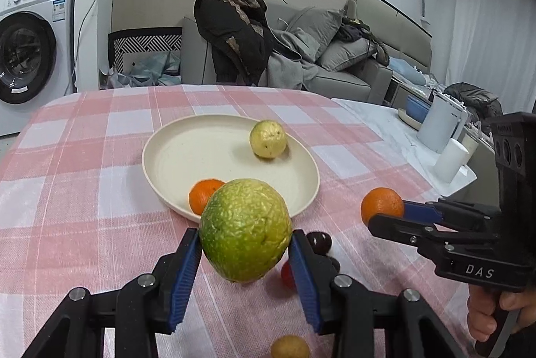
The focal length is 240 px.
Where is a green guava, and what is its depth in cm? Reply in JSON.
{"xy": [245, 228], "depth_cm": 9.9}
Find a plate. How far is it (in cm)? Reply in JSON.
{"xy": [173, 145], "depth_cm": 28.9}
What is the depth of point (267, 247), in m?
0.100
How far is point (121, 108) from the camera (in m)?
0.361
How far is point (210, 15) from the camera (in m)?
0.851
